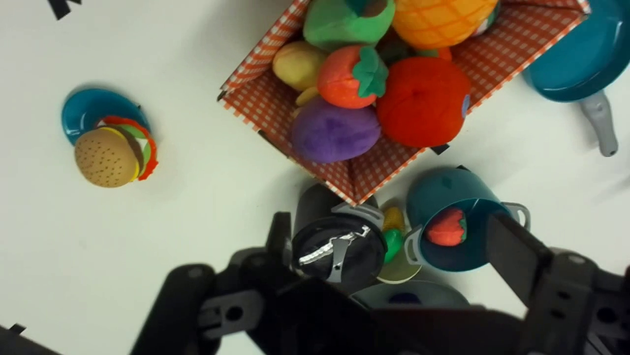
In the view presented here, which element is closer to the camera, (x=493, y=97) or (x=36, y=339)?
(x=493, y=97)

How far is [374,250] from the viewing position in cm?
41.3

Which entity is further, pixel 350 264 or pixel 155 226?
pixel 155 226

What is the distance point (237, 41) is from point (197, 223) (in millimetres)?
255

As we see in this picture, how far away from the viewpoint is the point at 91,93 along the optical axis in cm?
40.7

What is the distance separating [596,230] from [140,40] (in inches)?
26.19

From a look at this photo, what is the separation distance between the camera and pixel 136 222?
19.82 inches

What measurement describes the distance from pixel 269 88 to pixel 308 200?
0.14 m

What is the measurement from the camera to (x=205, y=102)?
421 mm

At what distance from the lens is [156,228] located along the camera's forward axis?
20.07 inches

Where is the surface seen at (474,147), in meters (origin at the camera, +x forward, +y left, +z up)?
(0.458, -0.200, 0.040)

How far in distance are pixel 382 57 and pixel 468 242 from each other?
28.5cm

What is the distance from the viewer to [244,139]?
1.461 ft

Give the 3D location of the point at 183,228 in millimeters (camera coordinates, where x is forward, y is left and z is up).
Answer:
(511, 189, -71)

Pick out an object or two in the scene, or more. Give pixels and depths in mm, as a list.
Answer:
- handle [338, 260]: 407 mm
- teal pot [445, 184]: 447 mm

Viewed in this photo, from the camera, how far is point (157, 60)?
15.61 inches

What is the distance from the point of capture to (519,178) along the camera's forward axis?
487 mm

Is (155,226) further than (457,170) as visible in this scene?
Yes
